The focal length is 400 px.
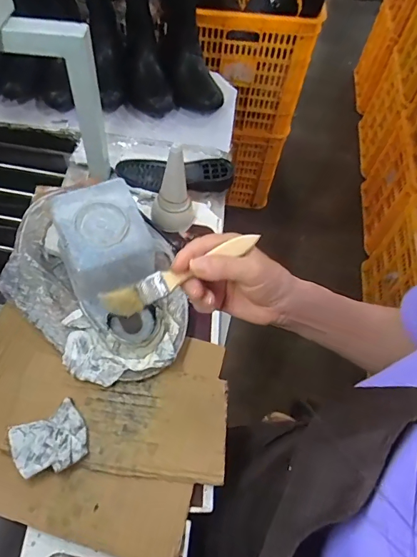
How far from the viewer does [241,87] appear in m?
1.278

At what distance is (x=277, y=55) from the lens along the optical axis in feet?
3.862

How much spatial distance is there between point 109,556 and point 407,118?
67.18 inches

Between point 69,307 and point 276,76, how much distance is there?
102.9cm

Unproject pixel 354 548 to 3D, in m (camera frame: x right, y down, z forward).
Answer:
(0.082, 0.152, 0.235)

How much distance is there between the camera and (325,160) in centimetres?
182.0

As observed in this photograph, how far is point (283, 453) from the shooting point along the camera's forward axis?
1.693 feet

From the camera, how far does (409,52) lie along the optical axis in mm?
1621

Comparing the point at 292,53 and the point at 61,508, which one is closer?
the point at 61,508

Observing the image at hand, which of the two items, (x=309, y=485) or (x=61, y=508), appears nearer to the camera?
(x=309, y=485)

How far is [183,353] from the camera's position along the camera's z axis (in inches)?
21.65

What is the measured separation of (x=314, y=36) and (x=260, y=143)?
0.420 meters

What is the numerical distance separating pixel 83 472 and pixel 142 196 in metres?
0.440

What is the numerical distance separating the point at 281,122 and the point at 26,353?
1196 mm

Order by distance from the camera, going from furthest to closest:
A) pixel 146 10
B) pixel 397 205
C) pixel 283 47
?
pixel 397 205 > pixel 283 47 > pixel 146 10

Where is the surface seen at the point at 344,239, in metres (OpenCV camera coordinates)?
(0.564, -0.162, 1.729)

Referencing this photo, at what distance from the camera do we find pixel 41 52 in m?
0.512

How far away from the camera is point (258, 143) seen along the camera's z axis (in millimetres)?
1474

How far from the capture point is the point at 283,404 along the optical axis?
1252 mm

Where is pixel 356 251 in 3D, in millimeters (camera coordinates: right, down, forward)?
(609, -113, 1717)

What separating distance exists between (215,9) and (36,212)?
0.819m

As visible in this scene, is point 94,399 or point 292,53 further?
point 292,53

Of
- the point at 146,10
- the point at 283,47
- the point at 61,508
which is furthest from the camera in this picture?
the point at 283,47
